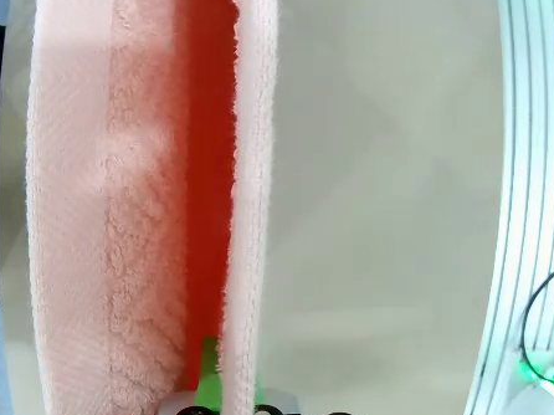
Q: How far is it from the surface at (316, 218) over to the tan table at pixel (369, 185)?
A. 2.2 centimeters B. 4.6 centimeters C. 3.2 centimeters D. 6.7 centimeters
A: D.
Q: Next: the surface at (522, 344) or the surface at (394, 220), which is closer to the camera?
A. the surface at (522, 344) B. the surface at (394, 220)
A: B.
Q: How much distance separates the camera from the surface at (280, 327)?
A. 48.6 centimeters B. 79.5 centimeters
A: A.
